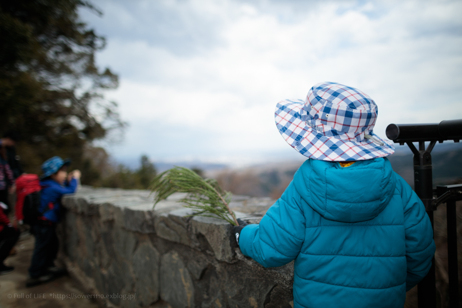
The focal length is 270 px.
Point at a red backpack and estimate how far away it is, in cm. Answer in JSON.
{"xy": [28, 198], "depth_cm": 186.2}
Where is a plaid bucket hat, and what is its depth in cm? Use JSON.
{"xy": [332, 124], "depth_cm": 63.1}
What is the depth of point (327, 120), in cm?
63.2
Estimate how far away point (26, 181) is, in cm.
191.7
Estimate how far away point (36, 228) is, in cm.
190.2
